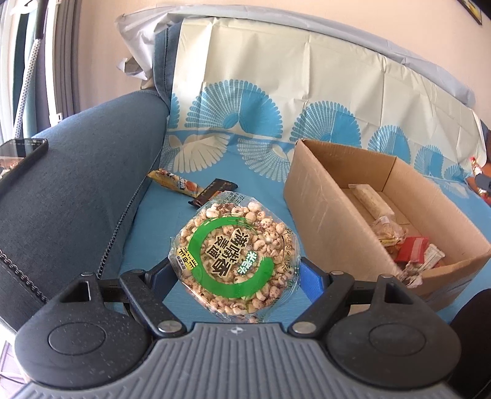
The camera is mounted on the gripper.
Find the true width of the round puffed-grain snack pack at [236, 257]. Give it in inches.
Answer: The breadth of the round puffed-grain snack pack at [236, 257] is about 2.8 in.
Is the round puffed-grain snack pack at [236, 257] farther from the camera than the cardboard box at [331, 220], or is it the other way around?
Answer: In terms of distance to the camera, between the round puffed-grain snack pack at [236, 257] and the cardboard box at [331, 220] the larger belongs to the cardboard box.
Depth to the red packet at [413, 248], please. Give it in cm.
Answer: The estimated depth of the red packet at [413, 248] from the camera is 28.7 cm.
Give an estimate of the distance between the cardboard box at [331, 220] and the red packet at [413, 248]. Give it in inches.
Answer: The segment joining the cardboard box at [331, 220] and the red packet at [413, 248] has a length of 6.8 in.
